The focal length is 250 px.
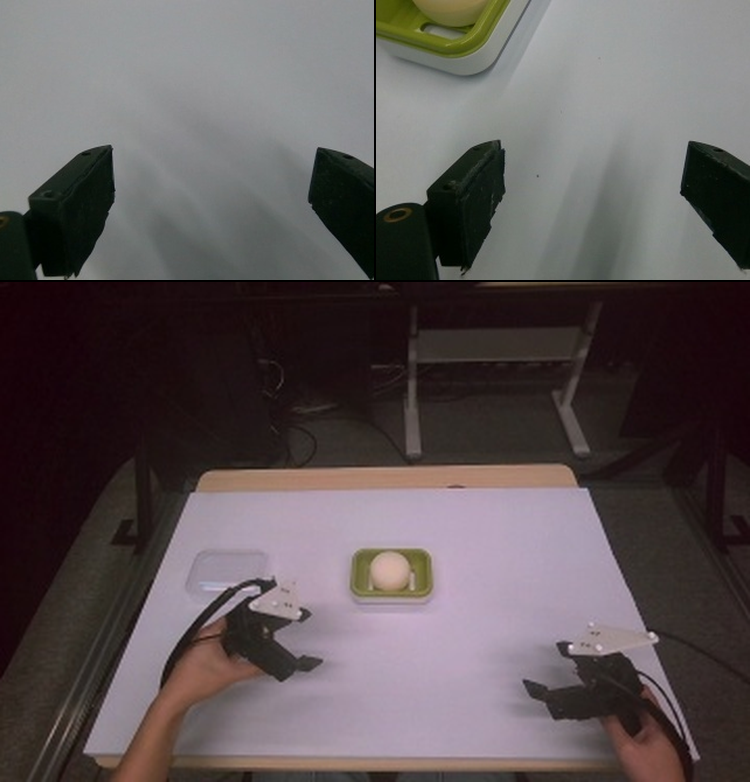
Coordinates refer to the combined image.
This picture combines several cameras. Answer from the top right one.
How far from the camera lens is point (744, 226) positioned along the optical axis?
6.7 centimetres

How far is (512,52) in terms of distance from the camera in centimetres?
19.1

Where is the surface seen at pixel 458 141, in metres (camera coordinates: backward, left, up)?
(-0.167, 0.068, -0.001)

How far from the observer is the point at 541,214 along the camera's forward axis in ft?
0.487

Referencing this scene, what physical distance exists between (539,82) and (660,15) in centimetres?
11.2

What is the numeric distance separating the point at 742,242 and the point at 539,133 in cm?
12.2

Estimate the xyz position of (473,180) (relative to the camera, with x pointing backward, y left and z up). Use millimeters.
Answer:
(-72, 25, -11)

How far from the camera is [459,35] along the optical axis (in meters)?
0.193

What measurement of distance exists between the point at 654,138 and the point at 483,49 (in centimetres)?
12.4

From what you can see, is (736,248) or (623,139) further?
(623,139)

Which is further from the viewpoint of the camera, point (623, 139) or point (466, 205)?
point (623, 139)

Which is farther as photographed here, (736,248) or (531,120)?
(531,120)

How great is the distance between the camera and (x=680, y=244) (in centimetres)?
13.9

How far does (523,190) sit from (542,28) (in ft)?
0.413

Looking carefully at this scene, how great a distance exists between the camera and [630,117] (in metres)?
0.167

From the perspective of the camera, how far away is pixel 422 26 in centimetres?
19.4

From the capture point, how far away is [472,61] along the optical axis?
164 millimetres
